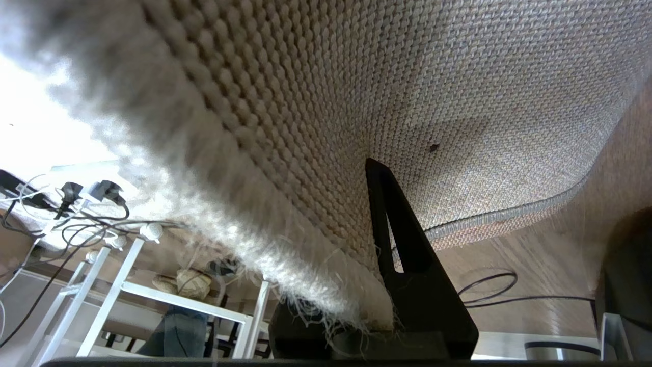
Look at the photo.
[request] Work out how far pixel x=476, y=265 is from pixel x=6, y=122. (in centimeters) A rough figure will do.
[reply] Close to 86 cm.
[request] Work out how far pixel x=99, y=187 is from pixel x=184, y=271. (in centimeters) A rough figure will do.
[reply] Close to 75 cm.
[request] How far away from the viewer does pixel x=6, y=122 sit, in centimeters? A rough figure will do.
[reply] Pixel x=6, y=122 sits about 50 cm away.
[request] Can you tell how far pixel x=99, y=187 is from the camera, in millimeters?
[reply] I'd estimate 563 mm.
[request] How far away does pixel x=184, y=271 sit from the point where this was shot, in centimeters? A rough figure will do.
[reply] About 123 cm from the camera.
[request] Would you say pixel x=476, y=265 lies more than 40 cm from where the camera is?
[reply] Yes
